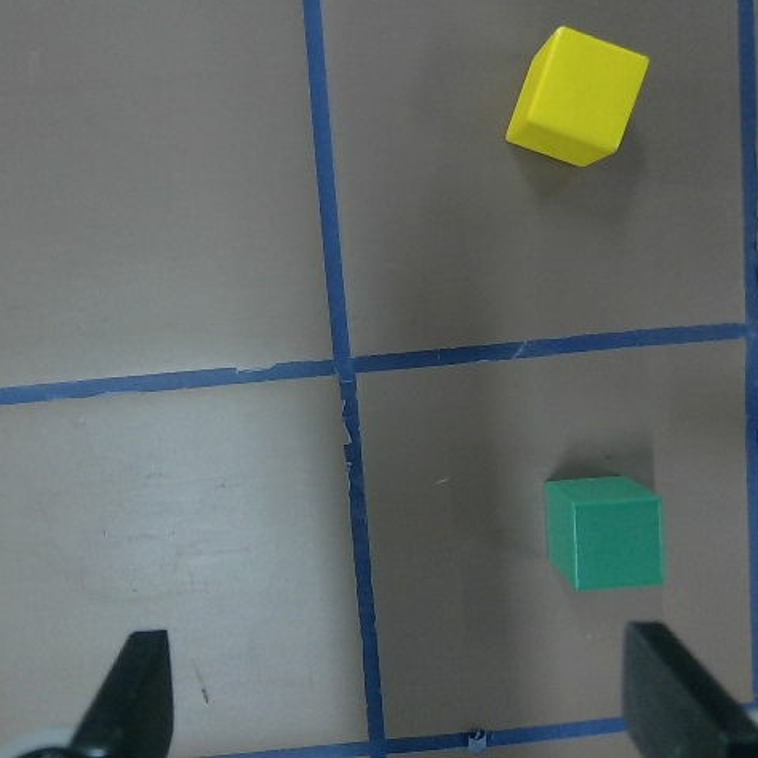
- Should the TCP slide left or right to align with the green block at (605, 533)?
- Right
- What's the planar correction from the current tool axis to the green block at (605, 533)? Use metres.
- Right by 0.13 metres, down by 0.05 metres
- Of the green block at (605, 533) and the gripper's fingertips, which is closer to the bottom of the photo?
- The gripper's fingertips
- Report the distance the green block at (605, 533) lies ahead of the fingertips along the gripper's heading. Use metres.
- 0.23 metres
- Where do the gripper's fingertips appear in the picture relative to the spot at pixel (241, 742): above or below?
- Above
